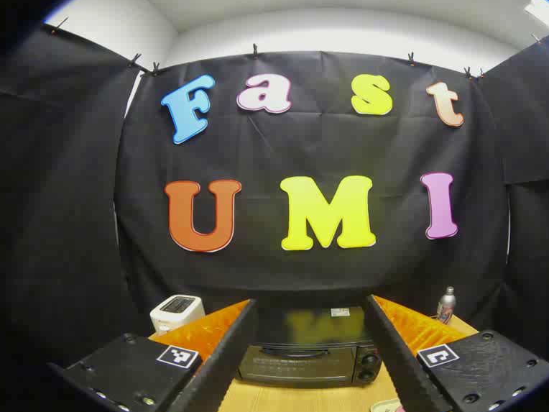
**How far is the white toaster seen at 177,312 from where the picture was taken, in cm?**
56.3cm

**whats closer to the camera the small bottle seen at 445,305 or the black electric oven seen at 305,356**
the black electric oven

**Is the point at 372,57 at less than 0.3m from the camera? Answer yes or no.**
no

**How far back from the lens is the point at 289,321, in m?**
0.478m

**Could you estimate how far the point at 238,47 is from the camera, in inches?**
34.3in

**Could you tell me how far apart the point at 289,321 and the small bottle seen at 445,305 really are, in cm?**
49.0cm

